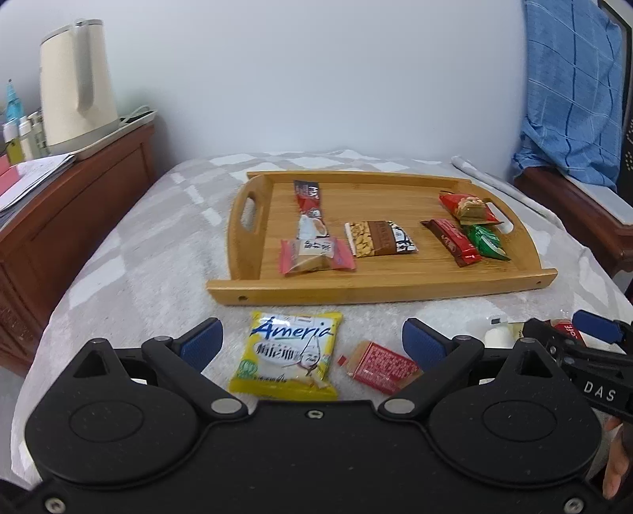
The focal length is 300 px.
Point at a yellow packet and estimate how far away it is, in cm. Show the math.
Position in the image: (286, 354)
Edge pixels: (243, 352), (331, 357)
Size in pixels = √((331 − 243)² + (357 − 352)²) = 88 px
Physical size ≈ 6.4 cm
Distance = focal length × physical size / size in pixels = 300 × 6.4 / 88 = 21.8 cm
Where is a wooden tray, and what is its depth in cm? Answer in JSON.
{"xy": [379, 286], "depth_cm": 24.7}
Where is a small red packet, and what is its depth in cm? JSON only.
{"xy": [381, 365], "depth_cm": 21.2}
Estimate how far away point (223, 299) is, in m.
0.249
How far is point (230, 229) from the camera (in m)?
0.291
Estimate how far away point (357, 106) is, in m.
0.624
